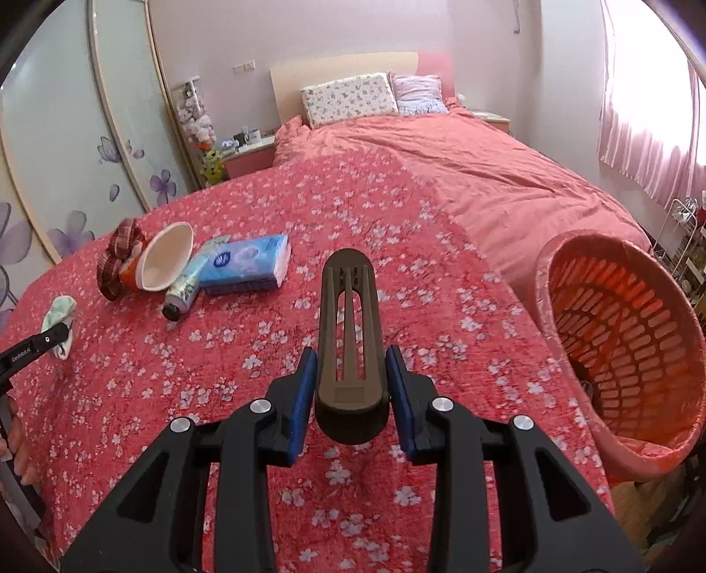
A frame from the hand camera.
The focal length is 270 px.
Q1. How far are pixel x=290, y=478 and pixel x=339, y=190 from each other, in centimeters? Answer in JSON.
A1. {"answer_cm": 29.5}

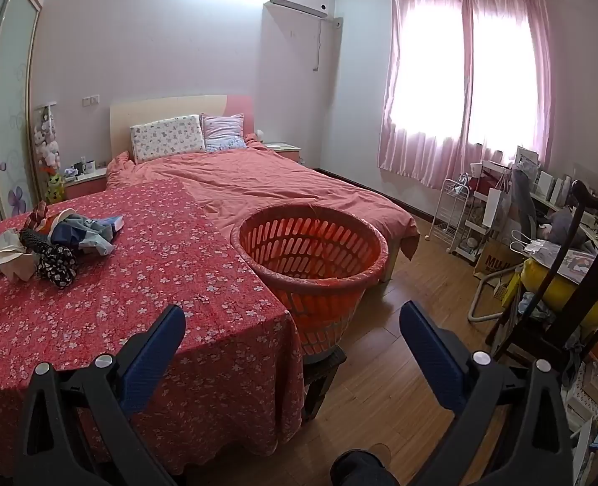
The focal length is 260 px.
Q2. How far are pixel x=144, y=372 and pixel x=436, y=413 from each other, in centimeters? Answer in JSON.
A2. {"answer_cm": 106.6}

